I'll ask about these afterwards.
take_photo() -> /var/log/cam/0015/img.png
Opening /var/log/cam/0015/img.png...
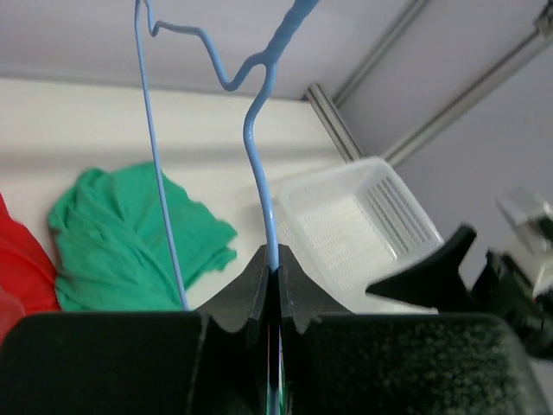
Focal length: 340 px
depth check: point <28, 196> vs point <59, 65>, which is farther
My answer is point <59, 65>.
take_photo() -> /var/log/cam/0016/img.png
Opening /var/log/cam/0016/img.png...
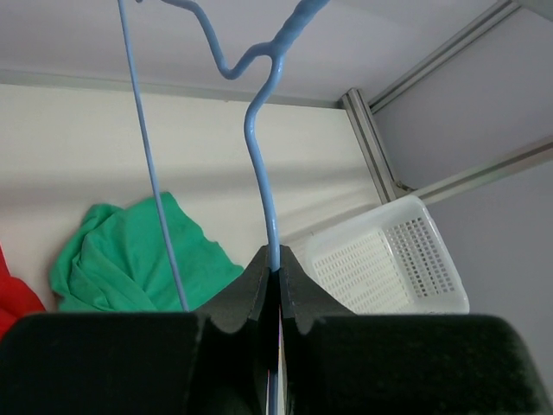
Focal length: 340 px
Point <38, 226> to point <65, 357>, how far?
About 48.9 cm apart.
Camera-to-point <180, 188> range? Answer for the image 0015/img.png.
Looks like 58.6 cm.
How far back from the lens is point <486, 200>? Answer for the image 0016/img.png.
About 71.5 cm from the camera.
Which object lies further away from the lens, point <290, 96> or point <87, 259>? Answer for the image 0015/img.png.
The farther one is point <290, 96>.
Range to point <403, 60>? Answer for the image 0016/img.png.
The depth is 76.5 cm.
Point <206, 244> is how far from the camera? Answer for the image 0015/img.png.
About 54.6 cm.
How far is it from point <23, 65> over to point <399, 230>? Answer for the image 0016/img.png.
Around 72.1 cm, point to point.
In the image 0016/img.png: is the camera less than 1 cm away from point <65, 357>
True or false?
false
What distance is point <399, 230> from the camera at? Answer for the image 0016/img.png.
It's roughly 73.8 cm from the lens.
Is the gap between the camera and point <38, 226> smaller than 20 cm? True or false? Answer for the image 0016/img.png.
false
